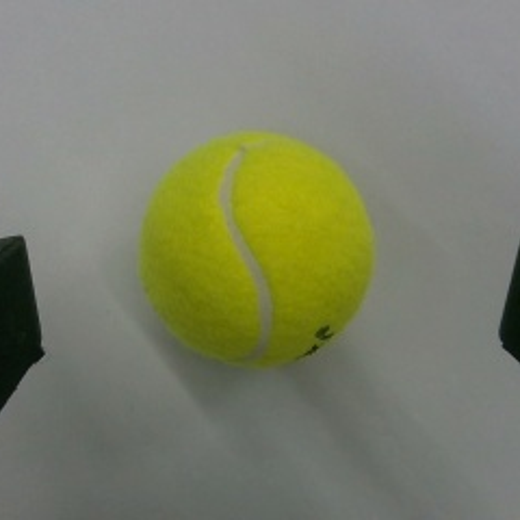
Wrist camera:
Looking at this photo, what's the depth of the ball @ 258,248? No need to be exact.
I'd say 11 centimeters.
How wide does the hand have to open to take the ball @ 258,248? No need to be exact.
About 6 centimeters across.
